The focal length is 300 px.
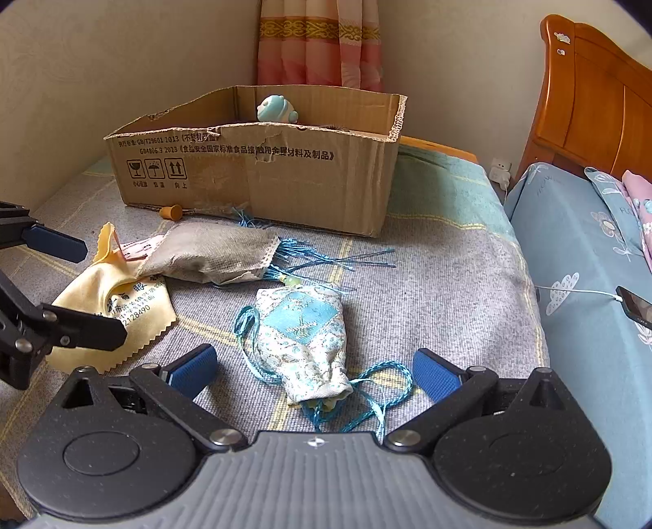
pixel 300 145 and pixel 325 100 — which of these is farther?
pixel 325 100

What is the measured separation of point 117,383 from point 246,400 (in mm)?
68

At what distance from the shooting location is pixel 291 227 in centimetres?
23.0

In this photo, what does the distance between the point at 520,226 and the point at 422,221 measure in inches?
32.95

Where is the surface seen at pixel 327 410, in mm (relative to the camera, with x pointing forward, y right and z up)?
(125, 5, -58)

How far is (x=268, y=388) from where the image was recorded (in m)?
0.140

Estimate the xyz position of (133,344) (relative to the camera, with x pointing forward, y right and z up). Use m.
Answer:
(0.148, -0.104, -0.037)

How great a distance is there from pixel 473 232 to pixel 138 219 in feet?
0.973

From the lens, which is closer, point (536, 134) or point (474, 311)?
point (474, 311)

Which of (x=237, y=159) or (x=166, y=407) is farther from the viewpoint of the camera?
(x=237, y=159)

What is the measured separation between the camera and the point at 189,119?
1.026 feet

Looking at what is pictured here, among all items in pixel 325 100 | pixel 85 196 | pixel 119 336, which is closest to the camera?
pixel 119 336

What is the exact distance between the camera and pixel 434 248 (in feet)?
0.704

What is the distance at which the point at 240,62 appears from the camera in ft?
2.106

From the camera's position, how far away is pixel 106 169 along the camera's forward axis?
0.334 metres

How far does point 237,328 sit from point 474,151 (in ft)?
4.051

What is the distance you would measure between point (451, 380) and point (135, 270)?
19.3 cm

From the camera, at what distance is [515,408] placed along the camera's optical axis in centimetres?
5.8

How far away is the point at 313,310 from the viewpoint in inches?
5.95

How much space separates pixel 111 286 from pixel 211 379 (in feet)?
0.301

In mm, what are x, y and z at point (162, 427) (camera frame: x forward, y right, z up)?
(55, -34, -33)

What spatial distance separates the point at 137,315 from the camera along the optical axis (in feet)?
0.509

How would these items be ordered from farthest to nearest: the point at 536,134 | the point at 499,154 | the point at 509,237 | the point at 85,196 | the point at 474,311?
1. the point at 499,154
2. the point at 536,134
3. the point at 85,196
4. the point at 509,237
5. the point at 474,311
